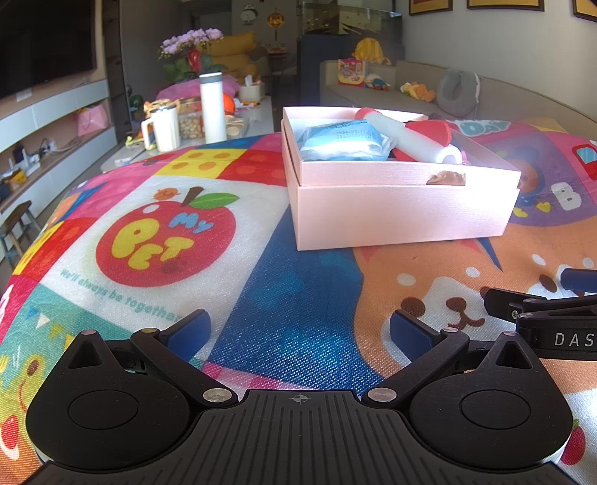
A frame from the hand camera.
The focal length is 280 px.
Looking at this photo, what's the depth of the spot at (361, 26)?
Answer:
I'd say 82.0 inches.
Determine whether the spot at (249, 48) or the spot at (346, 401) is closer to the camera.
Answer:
Going with the spot at (346, 401).
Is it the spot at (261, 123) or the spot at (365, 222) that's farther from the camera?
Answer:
the spot at (261, 123)
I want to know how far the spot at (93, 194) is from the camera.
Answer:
Close to 12.3 inches.
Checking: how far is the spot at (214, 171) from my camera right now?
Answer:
The spot at (214, 171) sits about 12.4 inches away.
